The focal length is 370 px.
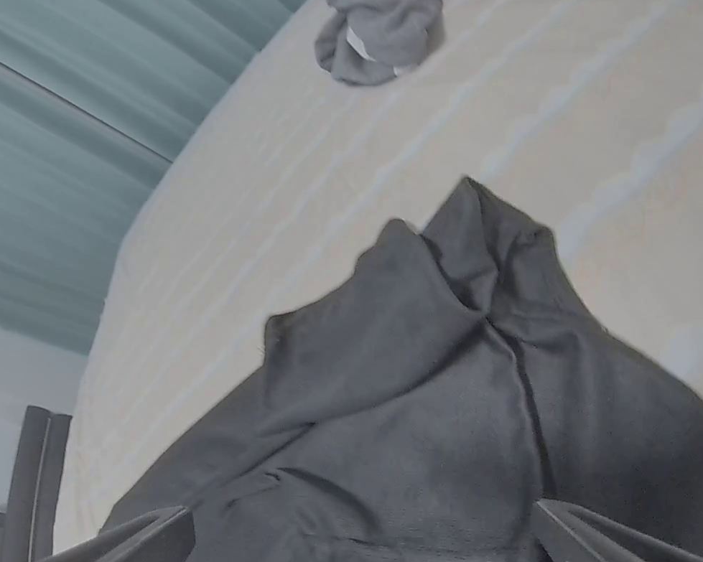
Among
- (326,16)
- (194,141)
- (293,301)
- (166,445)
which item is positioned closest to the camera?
(293,301)

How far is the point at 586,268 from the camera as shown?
0.502 feet

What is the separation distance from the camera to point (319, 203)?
0.34 metres

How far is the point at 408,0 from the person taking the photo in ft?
1.03

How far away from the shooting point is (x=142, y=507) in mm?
308

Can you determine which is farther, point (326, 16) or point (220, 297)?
point (326, 16)

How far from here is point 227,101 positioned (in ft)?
3.44

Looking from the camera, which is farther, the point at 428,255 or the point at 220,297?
the point at 220,297

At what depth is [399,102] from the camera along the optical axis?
1.070 ft

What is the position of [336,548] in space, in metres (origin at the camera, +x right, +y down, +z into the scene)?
(-0.008, 0.134, 0.159)

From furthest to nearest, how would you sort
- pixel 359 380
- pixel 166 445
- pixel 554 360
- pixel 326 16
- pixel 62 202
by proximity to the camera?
1. pixel 62 202
2. pixel 326 16
3. pixel 166 445
4. pixel 359 380
5. pixel 554 360

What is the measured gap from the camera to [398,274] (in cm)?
20.7

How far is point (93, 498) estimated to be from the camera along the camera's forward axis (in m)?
0.49

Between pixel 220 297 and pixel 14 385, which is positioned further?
pixel 14 385

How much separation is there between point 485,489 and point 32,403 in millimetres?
2660

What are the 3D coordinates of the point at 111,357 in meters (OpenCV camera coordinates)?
(-0.531, 0.156, 0.722)

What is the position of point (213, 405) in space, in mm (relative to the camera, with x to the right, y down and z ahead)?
(-128, 113, 318)

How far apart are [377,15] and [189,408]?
43.4 cm

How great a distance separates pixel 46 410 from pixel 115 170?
61.98 inches

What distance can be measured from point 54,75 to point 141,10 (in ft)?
1.43

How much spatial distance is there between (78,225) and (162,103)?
0.76m

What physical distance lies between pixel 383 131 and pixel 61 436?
2.54 metres

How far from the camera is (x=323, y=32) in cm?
45.4
